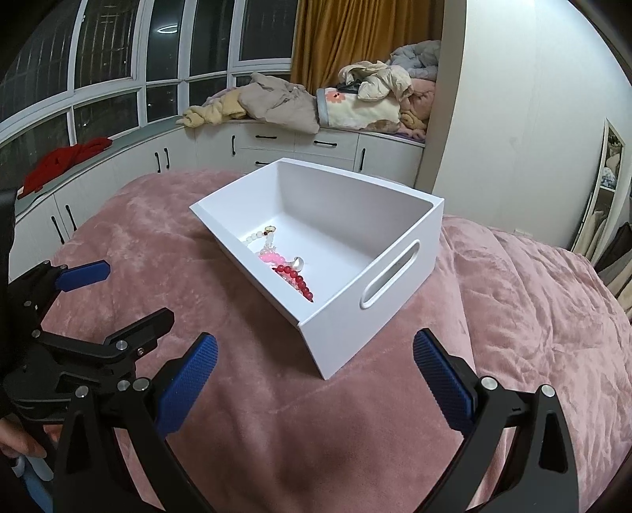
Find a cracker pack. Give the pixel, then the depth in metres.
I don't see a cracker pack.

Find the distance between point [126, 332] and the camera. (Unit: metres)
0.099 meters

I need to know: is the white bin near [336, 323] nearer the camera than point [224, 302] is? True or false?
true

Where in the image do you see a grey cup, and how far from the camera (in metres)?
I can't answer that: there isn't a grey cup in the photo.

